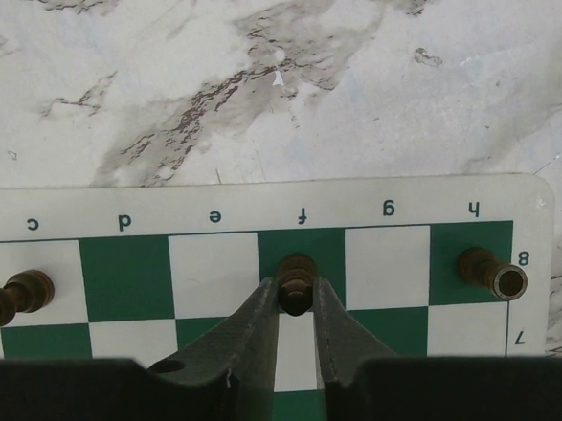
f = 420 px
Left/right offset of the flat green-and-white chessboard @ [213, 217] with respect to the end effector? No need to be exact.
Left by 36 millimetres

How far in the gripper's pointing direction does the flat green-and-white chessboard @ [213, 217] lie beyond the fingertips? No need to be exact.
Approximately 36 millimetres

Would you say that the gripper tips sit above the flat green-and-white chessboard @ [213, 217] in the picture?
No

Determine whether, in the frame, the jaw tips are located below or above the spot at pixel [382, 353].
Above

